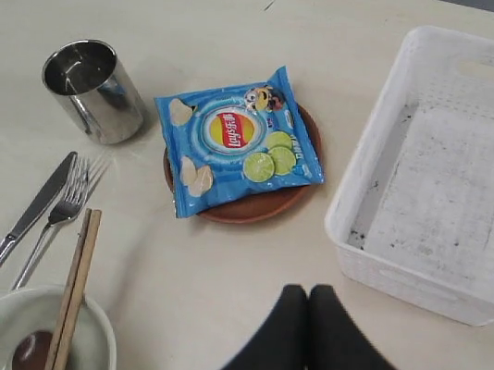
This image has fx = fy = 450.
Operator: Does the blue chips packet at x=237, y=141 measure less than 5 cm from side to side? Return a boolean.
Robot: False
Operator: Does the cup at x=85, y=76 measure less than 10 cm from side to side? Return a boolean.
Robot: True
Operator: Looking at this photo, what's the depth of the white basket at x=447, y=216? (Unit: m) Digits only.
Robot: 0.404
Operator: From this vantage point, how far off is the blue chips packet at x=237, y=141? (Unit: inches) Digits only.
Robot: 15.9
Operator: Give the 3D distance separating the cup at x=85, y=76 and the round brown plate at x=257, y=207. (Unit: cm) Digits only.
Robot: 20.7
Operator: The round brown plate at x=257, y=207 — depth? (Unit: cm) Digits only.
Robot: 41.0
